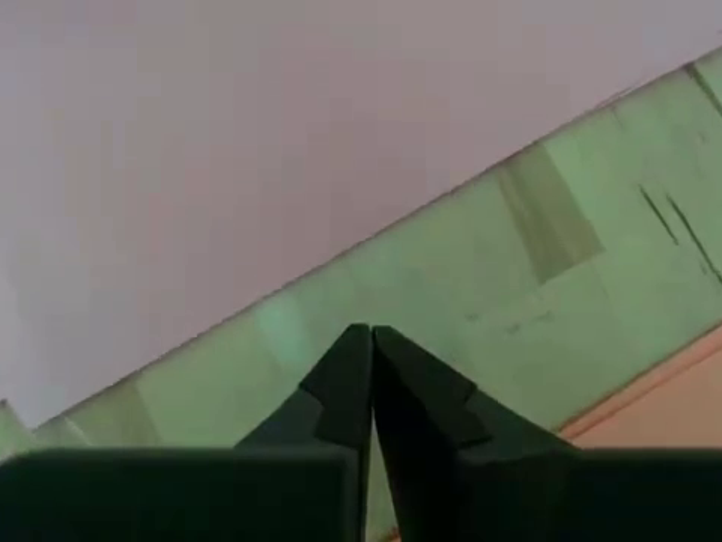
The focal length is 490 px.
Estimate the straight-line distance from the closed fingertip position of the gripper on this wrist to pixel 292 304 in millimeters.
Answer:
30

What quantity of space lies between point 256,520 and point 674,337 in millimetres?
127

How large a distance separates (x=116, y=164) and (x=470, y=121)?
0.10 meters

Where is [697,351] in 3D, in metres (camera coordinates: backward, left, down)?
(-0.129, -0.085, 0.020)

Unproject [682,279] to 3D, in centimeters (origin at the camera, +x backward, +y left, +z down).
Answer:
(-12.9, -8.1, 0.2)

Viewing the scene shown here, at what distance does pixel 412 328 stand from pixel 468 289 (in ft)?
0.06

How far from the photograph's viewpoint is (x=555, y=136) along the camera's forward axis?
132 mm

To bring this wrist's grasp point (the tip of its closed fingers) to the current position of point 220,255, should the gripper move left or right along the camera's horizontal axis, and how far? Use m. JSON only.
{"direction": "left", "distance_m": 0.041}

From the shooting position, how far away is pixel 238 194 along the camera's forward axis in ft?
0.43

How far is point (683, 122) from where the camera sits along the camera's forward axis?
0.13 metres

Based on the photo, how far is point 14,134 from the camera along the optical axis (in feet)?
0.44

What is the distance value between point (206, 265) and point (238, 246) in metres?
0.01

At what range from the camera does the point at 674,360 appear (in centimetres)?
12.9

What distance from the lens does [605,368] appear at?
0.13 m

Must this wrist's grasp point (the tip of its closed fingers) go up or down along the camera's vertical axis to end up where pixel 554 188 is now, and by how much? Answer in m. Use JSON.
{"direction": "up", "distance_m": 0.040}

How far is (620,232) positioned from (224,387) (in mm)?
110

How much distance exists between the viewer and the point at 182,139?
13.3cm

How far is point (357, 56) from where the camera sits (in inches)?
5.32

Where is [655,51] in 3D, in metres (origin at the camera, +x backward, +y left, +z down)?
(-0.135, -0.078, -0.059)

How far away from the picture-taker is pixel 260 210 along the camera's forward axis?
0.13 m

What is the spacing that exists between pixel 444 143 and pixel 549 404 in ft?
0.24

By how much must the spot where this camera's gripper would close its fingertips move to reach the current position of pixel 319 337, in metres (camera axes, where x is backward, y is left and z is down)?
(-0.018, 0.014, -0.001)
